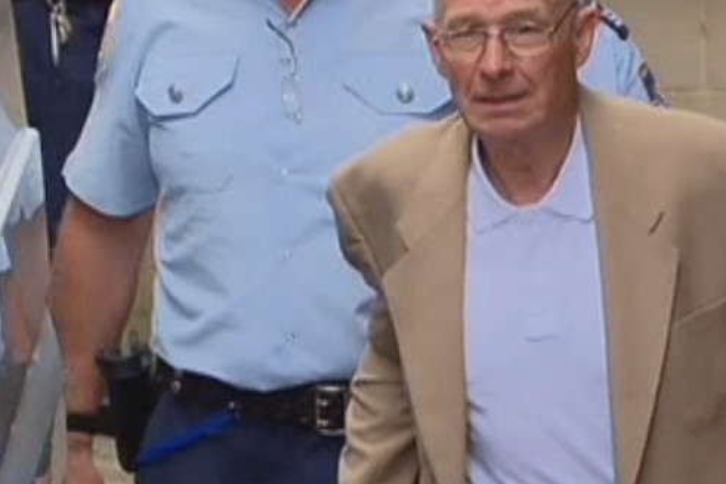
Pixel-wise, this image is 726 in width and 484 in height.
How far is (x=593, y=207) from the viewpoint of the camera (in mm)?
8734

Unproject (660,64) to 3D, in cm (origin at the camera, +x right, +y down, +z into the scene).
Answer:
(78, -47, 1908)

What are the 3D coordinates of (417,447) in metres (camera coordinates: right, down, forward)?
(0.07, 0.26, 9.04)

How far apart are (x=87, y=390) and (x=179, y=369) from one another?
0.49m

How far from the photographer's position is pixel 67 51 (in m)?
17.6

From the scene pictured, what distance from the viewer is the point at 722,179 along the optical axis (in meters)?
8.69

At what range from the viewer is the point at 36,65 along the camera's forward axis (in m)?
17.6

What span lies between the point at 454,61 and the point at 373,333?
54cm

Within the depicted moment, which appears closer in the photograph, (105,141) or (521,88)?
(521,88)

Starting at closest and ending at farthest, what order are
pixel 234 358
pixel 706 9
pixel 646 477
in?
pixel 646 477, pixel 234 358, pixel 706 9

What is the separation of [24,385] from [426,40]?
96 centimetres

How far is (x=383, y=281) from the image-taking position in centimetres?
896

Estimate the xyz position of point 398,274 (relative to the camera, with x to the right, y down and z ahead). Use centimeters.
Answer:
(4, 4, 886)

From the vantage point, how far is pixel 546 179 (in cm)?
883

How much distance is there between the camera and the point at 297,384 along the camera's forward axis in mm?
10340

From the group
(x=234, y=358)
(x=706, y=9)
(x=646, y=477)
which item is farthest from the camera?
(x=706, y=9)

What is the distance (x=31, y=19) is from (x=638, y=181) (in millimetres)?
8928

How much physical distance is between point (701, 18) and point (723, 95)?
0.22 meters

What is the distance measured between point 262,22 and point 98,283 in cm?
70

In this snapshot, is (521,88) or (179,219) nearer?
(521,88)

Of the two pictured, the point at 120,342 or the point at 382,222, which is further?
the point at 120,342

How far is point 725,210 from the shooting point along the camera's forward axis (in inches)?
341

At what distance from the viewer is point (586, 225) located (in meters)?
8.73
